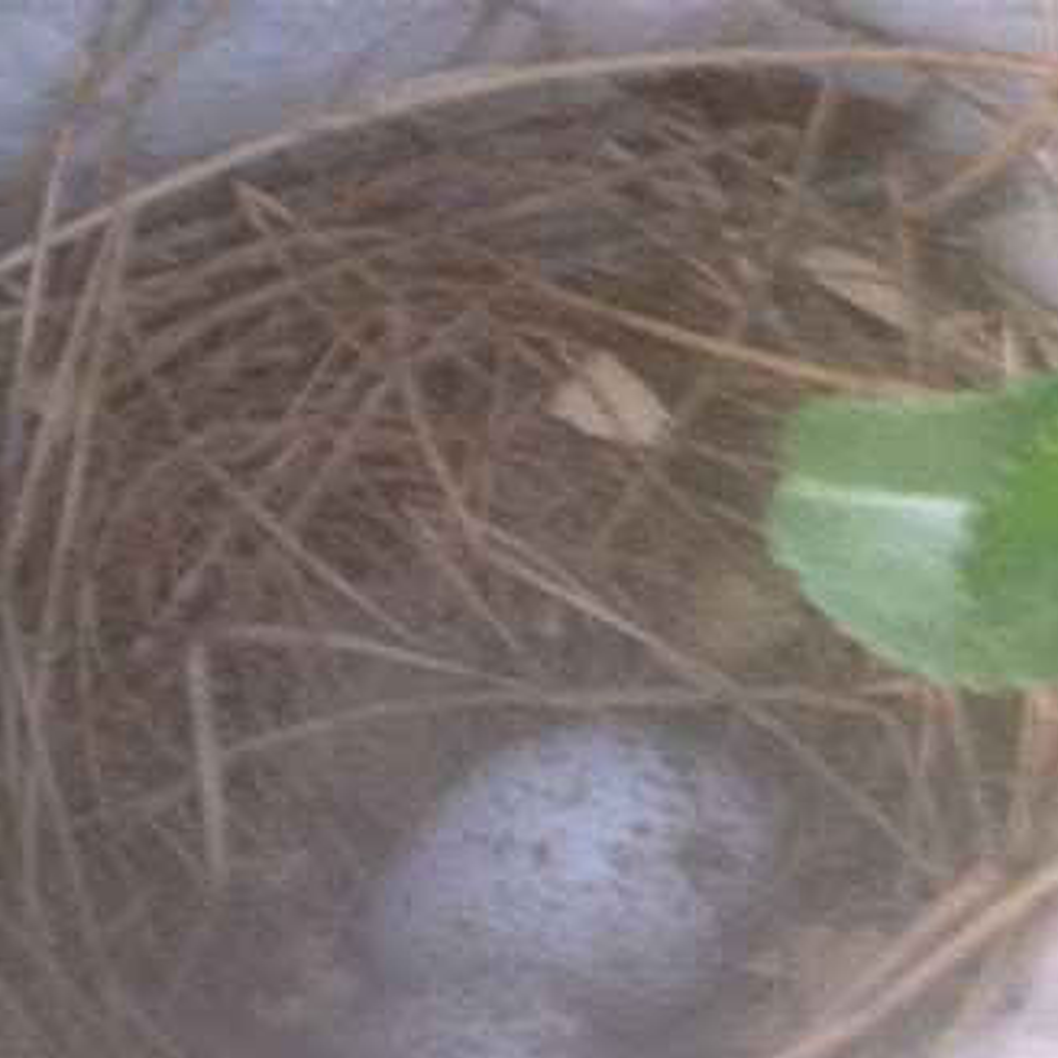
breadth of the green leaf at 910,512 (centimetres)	1.3
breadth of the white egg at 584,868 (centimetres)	1.3
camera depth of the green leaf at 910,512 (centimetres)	16.5
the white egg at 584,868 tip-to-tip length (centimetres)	1.9
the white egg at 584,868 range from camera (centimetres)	19.1
